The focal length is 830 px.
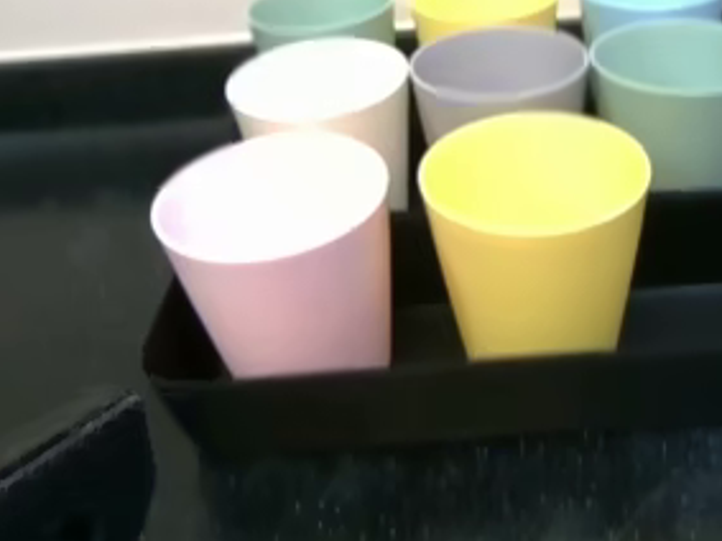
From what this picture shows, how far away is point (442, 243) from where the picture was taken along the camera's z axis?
0.269 m

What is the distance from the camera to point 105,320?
1.272ft

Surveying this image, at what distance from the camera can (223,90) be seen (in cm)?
50.8

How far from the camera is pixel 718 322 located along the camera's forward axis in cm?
31.9

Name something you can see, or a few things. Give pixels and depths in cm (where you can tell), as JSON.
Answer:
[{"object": "yellow cup", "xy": [537, 233], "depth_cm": 24.3}, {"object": "pink cup", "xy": [281, 253]}, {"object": "tray", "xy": [544, 394], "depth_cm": 27.6}]

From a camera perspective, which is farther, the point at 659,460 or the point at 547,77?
the point at 547,77

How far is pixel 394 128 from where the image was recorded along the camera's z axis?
346 millimetres

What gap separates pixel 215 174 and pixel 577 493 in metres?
0.165

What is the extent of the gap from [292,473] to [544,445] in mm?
88

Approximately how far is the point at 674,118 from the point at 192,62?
294 millimetres

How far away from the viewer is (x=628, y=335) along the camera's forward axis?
0.323 metres

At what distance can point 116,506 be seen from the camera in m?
0.099

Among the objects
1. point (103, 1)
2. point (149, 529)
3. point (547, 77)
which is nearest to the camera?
point (149, 529)

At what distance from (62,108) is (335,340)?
0.317 meters

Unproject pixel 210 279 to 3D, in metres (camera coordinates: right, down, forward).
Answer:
(-0.044, 0.002, 0.261)

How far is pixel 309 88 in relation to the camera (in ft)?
1.221

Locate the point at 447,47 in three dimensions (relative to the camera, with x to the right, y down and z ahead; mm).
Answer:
(40, -101, 368)

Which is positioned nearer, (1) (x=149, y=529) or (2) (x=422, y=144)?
(1) (x=149, y=529)
